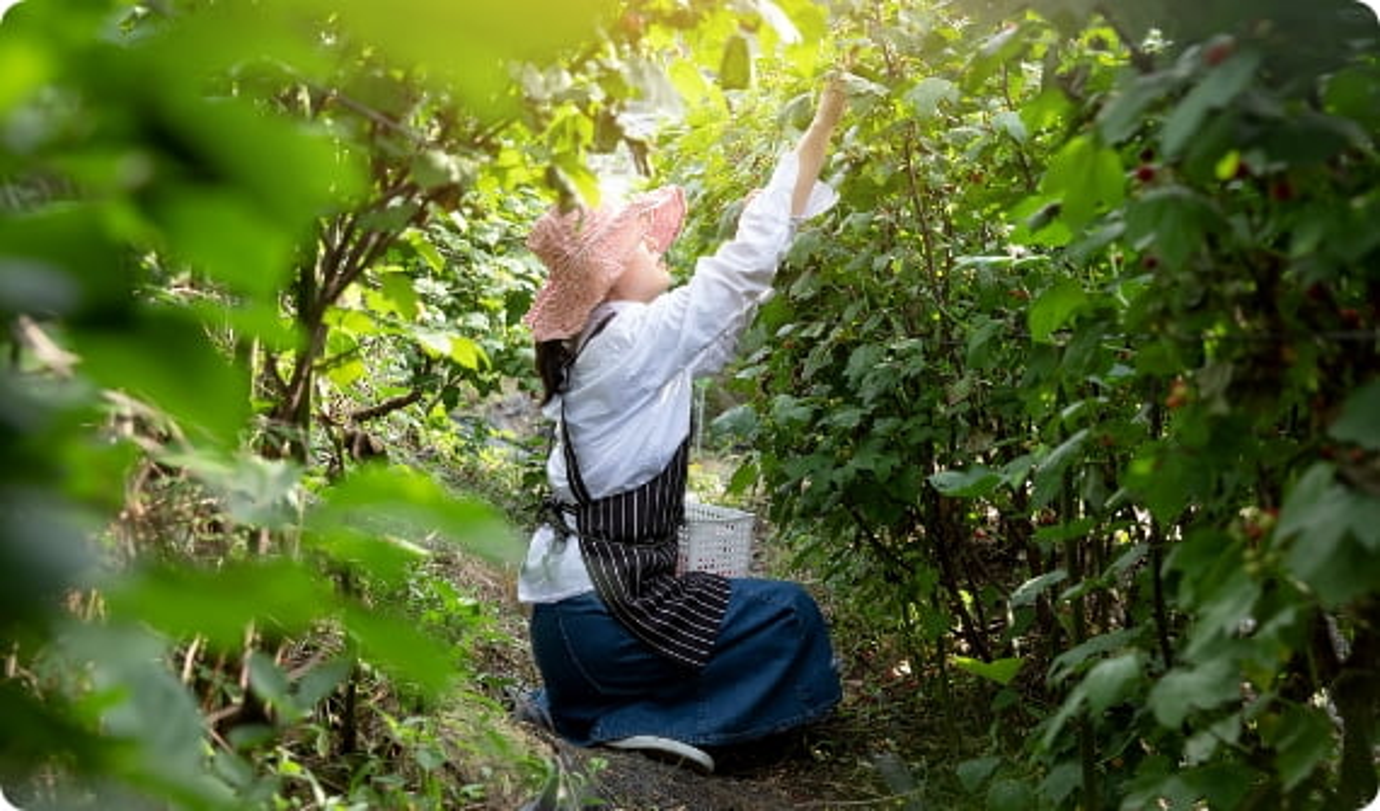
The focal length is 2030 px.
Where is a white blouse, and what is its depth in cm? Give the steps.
Location: (659, 371)
Endpoints: (519, 599), (795, 153)
Span in pixels = sqrt((795 - 519)**2 + (599 - 153)**2) = 524 px
True span ~ 87.7 cm
Depth = focal length * true span / span in pixels = 2030 * 87.7 / 524 = 339.8 cm
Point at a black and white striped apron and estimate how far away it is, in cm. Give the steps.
Location: (647, 560)
Endpoints: (562, 410), (700, 666)
Span in pixels = sqrt((700 - 562)**2 + (666 - 410)**2) = 291 px
True span ~ 49.9 cm
Depth = focal length * true span / span in pixels = 2030 * 49.9 / 291 = 348.1 cm
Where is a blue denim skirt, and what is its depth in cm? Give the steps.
Location: (676, 696)
Endpoints: (543, 679), (836, 666)
Span in pixels = sqrt((836 - 543)**2 + (679 - 666)**2) = 293 px
True span ~ 50.8 cm
Depth = focal length * true span / span in pixels = 2030 * 50.8 / 293 = 352.0 cm
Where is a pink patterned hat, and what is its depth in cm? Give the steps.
Location: (594, 255)
Endpoints: (524, 318), (679, 187)
Span in pixels = sqrt((679 - 524)**2 + (318 - 187)**2) = 203 px
True span ~ 33.9 cm
Depth = focal length * true span / span in pixels = 2030 * 33.9 / 203 = 339.0 cm
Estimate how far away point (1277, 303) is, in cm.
204.6
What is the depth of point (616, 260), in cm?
339.4
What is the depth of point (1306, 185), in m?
1.995
